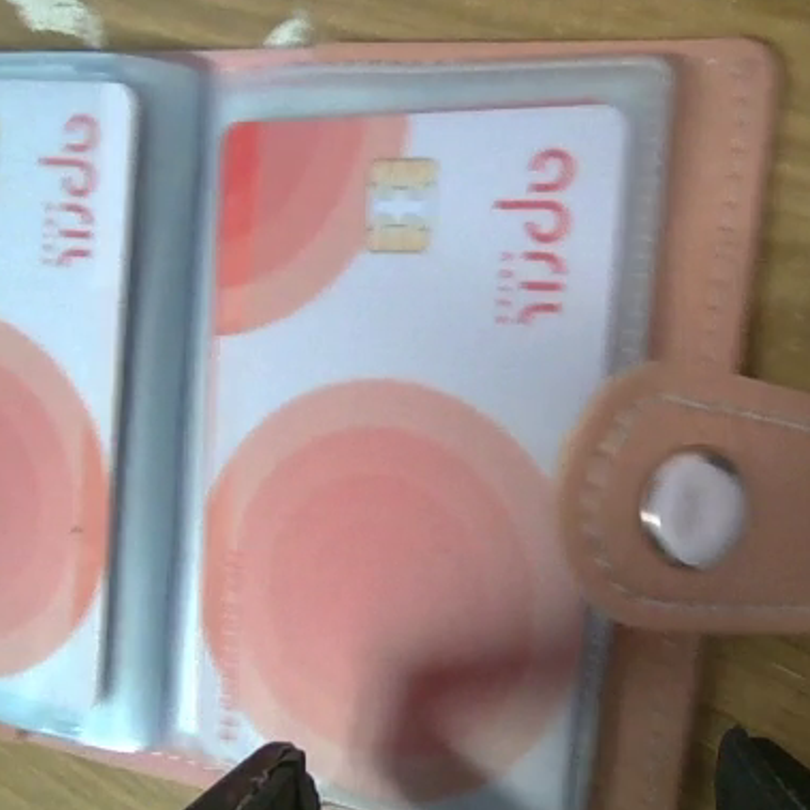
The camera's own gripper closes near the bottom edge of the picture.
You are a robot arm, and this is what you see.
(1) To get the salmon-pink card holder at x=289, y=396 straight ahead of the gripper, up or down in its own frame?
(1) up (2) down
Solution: 1
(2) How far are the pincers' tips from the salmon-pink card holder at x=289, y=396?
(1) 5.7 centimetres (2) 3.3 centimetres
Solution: 1
